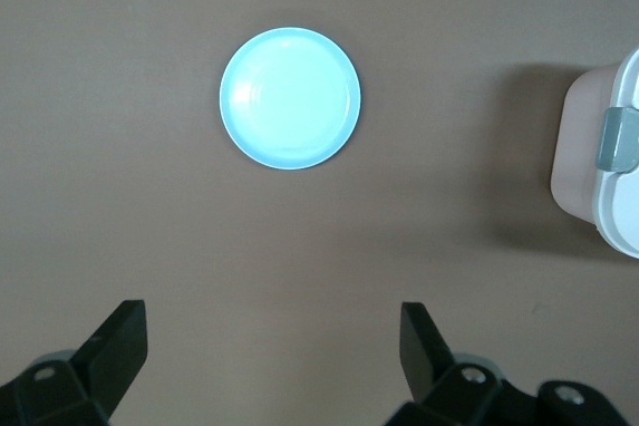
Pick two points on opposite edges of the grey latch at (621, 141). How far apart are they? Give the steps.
Physical size ≈ 6.5 cm
Edges: (616, 172), (627, 108)
Size in pixels = √((627 - 616)² + (172 - 108)²) = 65 px
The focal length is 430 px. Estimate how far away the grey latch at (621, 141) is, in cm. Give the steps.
Depth = focal length · physical size / size in pixels = 430 · 6.5 / 65 = 43.0 cm
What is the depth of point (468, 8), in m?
0.573
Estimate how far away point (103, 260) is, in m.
0.610
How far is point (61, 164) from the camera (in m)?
0.600
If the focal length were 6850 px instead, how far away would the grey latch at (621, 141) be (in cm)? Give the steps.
Depth = focal length · physical size / size in pixels = 6850 · 6.5 / 65 = 685.0 cm
